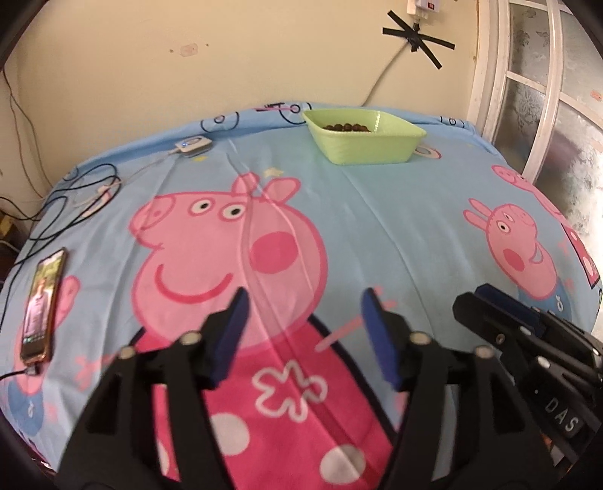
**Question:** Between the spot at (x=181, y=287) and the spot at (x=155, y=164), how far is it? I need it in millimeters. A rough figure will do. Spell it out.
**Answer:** Three hundred eight millimetres.

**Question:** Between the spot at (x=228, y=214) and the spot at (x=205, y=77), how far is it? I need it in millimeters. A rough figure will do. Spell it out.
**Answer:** Three hundred fifty-two millimetres.

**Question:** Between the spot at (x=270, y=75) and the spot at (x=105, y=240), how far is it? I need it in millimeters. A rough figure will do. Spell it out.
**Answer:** Four hundred twenty-seven millimetres.

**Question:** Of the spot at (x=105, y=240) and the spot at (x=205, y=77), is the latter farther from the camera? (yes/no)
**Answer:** Yes.

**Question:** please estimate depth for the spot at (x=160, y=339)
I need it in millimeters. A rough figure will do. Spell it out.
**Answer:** One hundred thirty-seven millimetres.

